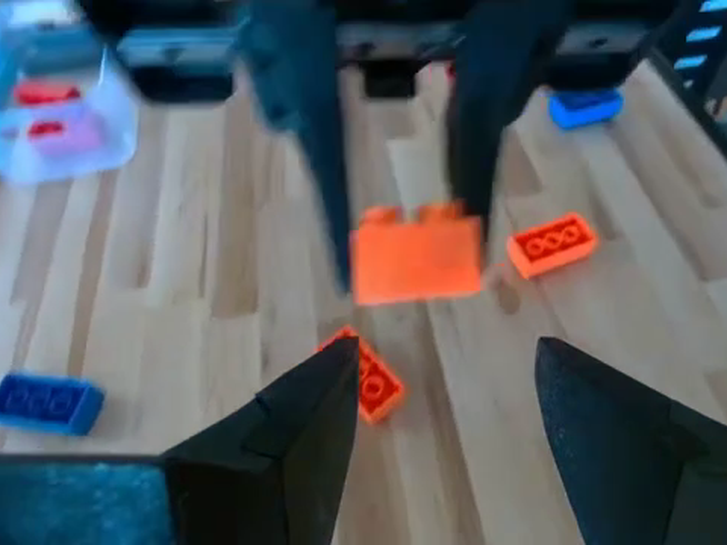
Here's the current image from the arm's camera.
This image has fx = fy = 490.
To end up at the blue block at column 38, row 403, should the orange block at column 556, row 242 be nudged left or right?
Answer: Left
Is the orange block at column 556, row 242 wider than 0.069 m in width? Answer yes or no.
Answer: No
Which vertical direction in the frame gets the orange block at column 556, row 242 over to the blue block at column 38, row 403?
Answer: Down
